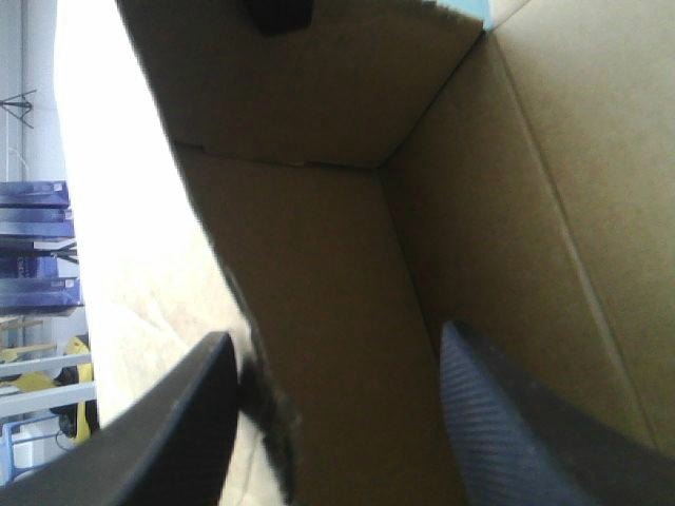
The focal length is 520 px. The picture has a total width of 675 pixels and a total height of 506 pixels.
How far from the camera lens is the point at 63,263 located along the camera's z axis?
353.9cm

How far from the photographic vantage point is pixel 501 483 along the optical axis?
8.3cm

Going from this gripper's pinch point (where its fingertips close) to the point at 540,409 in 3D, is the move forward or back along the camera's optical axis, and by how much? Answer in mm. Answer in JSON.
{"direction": "back", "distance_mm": 40}

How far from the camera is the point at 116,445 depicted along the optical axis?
2.90 inches

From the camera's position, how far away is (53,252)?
3466mm

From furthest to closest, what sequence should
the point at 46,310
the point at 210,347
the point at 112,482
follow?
the point at 46,310, the point at 210,347, the point at 112,482

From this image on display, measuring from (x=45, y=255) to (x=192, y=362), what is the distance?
12.602ft

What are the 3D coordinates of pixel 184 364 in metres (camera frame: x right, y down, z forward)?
(-0.028, 0.026, 0.098)

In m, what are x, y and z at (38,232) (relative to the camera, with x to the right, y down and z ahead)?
(-1.884, 0.035, 3.365)

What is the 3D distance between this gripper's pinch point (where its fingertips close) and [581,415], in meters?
0.054

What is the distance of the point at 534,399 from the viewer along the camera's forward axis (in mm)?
84

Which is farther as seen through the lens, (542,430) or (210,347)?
(210,347)

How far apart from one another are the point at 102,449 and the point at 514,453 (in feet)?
0.191

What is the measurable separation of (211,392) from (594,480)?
0.207 feet

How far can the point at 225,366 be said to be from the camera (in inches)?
4.12

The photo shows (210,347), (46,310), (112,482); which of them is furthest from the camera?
(46,310)

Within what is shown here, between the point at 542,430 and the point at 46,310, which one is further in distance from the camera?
the point at 46,310

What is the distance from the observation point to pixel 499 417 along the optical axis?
0.083 meters

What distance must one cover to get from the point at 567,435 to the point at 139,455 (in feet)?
0.192

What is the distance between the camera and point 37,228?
3.367 metres

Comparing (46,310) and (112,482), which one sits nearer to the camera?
(112,482)

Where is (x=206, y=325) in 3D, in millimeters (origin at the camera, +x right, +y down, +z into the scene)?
(-31, 24, 129)

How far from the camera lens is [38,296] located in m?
3.352

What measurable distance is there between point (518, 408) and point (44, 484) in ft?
0.215

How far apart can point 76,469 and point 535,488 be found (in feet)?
0.195

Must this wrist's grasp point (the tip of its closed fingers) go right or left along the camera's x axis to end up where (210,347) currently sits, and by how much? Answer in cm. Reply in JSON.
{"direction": "left", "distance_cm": 2.6}

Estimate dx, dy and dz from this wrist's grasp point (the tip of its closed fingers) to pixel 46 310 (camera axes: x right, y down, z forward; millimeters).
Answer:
(-1845, 507, 3270)
